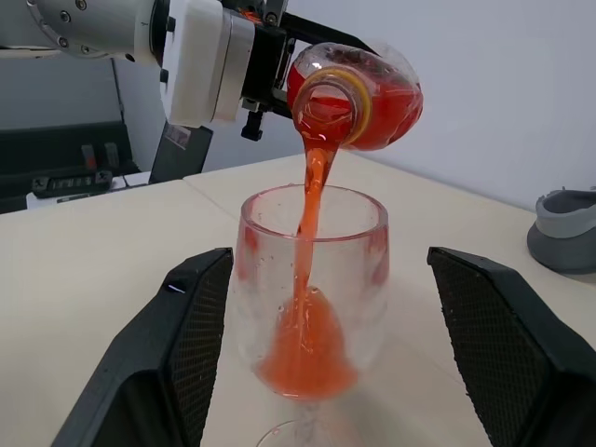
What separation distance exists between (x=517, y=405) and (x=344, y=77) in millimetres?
122

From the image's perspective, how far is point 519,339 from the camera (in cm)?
6.3

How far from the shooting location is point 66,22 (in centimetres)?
19.2

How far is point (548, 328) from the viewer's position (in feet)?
0.21

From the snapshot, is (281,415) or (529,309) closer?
(529,309)

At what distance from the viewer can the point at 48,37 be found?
0.20 m

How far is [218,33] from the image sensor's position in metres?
0.15

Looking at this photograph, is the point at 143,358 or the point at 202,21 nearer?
the point at 143,358

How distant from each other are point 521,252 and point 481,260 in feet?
1.53

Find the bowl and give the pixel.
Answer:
[311,278]

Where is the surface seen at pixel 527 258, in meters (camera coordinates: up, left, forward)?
(-0.041, -0.300, 0.460)

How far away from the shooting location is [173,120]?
0.16 m

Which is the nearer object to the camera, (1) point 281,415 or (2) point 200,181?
(1) point 281,415

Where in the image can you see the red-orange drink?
[311, 200]

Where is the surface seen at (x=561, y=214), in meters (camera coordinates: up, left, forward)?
(0.014, -0.311, 0.417)

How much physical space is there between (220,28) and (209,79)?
0.069ft

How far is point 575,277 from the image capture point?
0.42 metres

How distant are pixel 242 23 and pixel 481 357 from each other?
0.494ft

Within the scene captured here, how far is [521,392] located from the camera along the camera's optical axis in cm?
6.3
